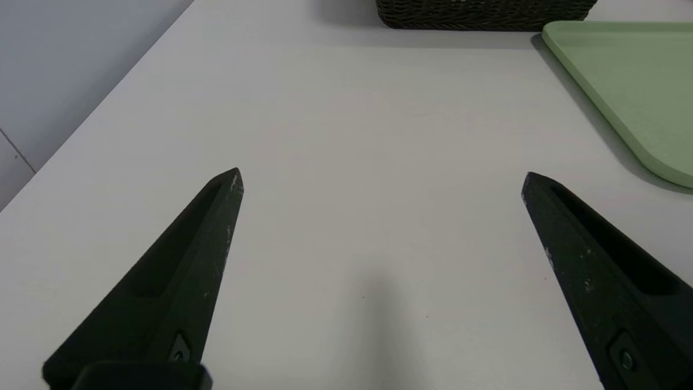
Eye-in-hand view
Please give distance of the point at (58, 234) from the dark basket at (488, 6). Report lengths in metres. 0.438 metres
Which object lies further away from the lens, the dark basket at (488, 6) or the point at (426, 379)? The dark basket at (488, 6)
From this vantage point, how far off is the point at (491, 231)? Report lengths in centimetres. 22.4 centimetres
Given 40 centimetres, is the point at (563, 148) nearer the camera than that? Yes
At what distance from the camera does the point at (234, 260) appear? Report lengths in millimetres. 212 millimetres
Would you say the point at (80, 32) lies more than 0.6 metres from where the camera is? No
